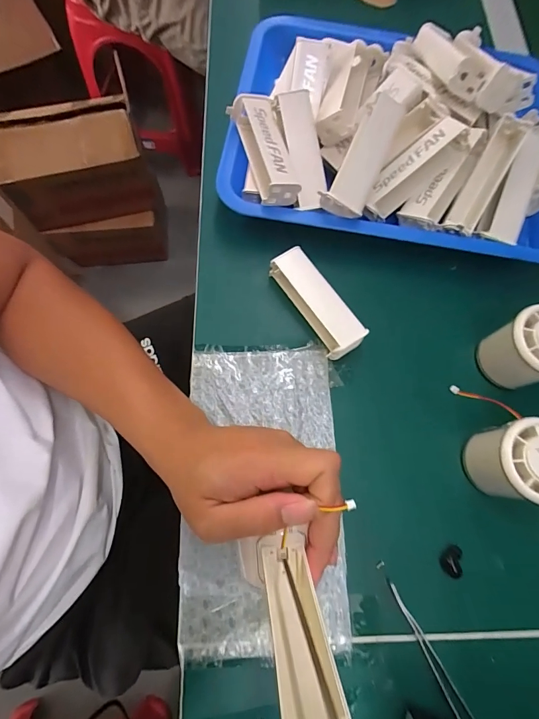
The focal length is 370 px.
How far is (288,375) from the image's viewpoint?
0.323 metres

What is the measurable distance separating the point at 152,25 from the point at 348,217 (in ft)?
2.756

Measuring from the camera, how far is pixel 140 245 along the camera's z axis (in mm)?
1104

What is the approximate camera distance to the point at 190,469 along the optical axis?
228 millimetres

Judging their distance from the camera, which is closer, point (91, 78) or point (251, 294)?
point (251, 294)

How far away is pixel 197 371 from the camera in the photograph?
325 millimetres

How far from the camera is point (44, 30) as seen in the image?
1.017 m

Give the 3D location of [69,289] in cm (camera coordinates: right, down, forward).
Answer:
(-17.3, -6.0, 32.1)

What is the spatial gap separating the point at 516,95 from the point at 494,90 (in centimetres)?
3.1

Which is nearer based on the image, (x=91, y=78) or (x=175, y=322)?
(x=175, y=322)

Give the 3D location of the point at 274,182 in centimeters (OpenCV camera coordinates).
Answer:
(0.4, -15.3, 32.0)

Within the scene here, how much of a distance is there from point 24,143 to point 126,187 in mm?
222

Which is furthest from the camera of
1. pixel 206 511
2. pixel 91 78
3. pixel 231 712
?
pixel 91 78

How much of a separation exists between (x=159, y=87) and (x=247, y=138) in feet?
3.538

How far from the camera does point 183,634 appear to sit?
10.38 inches

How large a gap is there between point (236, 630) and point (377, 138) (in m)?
0.436

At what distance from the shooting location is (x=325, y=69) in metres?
0.367

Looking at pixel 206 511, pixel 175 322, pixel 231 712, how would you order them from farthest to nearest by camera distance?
pixel 175 322, pixel 231 712, pixel 206 511

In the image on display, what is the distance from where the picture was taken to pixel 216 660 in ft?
0.849

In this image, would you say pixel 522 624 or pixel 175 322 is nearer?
pixel 522 624

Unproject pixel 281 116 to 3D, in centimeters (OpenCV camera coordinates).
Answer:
(1.2, -22.9, 34.9)

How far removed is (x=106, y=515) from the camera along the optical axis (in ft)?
1.180
